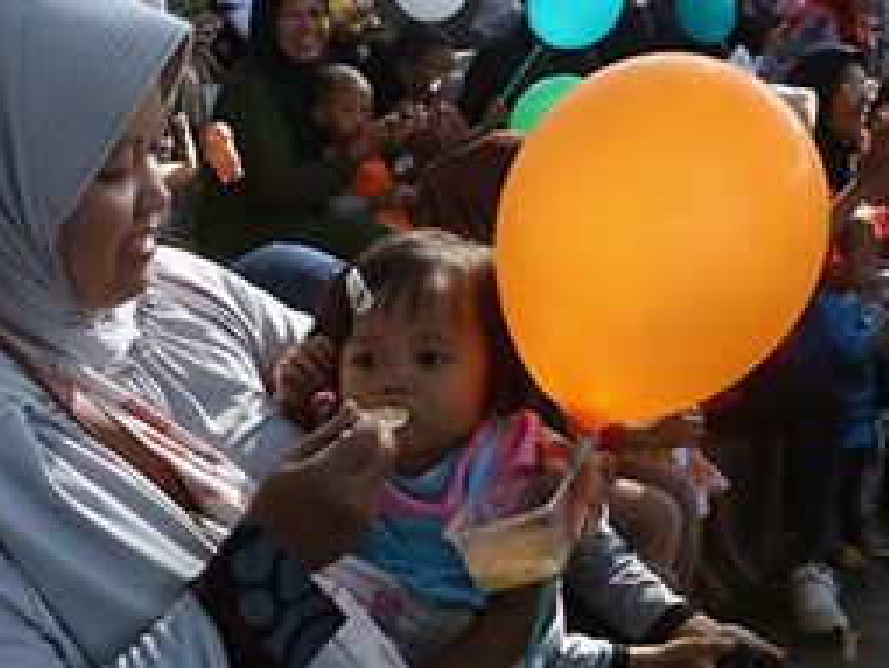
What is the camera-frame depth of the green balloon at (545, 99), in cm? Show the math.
Opposite edges: (510, 129), (570, 73)
Physical size across the view ≈ 22.8 cm
Size in pixels = √((570 − 510)² + (129 − 73)²) = 82 px
Focal length ≈ 1460 px
Distance from the camera = focal length × physical size ÷ size in pixels = 1460 × 22.8 ÷ 82 = 406.0 cm
